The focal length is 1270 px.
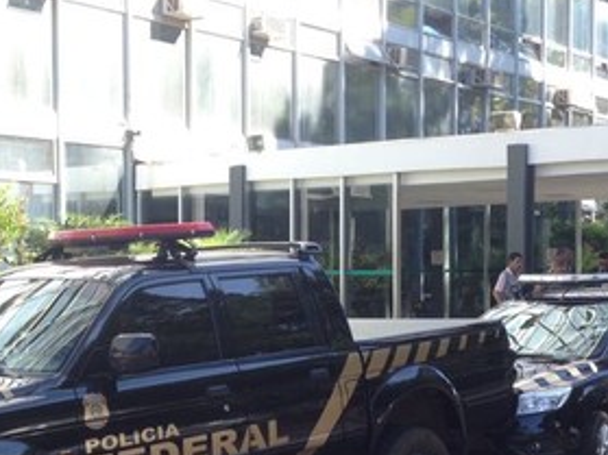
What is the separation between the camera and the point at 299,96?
24.9 m

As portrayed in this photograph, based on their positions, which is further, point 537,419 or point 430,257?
point 430,257

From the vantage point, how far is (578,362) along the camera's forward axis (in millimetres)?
9828

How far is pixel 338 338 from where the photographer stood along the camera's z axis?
7.34 m

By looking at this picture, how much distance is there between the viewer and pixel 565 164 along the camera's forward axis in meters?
19.1

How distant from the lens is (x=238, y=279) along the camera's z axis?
696cm

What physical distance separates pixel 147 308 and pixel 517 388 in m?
3.89

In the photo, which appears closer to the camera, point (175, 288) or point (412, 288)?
point (175, 288)

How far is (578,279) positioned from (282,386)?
4.83m

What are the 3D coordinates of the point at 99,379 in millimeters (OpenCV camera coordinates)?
(-957, 713, 5901)

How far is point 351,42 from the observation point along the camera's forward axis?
85.0ft

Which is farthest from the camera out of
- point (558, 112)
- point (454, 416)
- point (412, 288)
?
point (558, 112)

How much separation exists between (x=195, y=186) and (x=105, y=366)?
51.6 feet

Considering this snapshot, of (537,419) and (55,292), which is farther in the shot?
(537,419)

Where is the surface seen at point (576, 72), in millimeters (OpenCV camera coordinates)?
(7229, -4091, 33975)

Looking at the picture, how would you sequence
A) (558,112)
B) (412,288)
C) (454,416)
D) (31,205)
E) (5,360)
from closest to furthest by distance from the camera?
1. (5,360)
2. (454,416)
3. (31,205)
4. (412,288)
5. (558,112)

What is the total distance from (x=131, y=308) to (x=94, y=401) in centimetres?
64

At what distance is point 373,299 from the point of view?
2187 centimetres

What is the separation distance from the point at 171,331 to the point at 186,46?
54.1 ft

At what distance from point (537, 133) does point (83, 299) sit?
44.5ft

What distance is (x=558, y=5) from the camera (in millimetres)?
33171

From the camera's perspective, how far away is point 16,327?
633 centimetres

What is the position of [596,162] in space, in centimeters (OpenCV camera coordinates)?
(431, -96, 1883)
